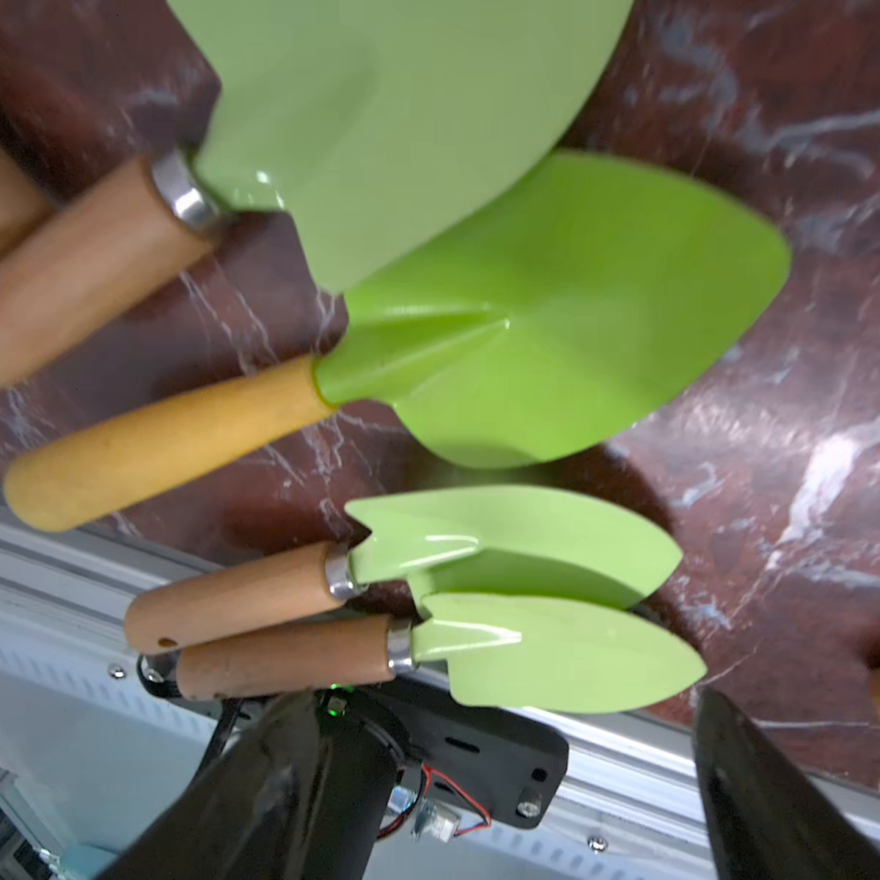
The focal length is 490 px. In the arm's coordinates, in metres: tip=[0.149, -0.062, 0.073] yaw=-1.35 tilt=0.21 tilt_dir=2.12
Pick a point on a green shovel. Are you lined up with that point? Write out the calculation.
Green shovel: at (477, 539)
Going straight down, the gripper lands at: (542, 510)
Offset right in the picture ≈ -0.021 m
Offset up in the picture ≈ -0.017 m
Picture right, in the arm's axes = (cos(yaw), sin(yaw)) = (cos(-1.35), sin(-1.35)) = (0.219, -0.976)
Picture up, in the arm's axes = (-sin(yaw), cos(yaw)) = (0.976, 0.219)
Move = offset right × picture right + offset up × picture up = -0.021 × (0.219, -0.976) + (-0.017) × (0.976, 0.219) = (-0.021, 0.017) m
Goal = tip + move = (0.149, -0.062) + (-0.021, 0.017) = (0.128, -0.045) m
Distance to move = √((-0.021)² + 0.017²) = 0.027 m
Lined up (within 0.02 m)? 0.027 ≥ 0.02, so no
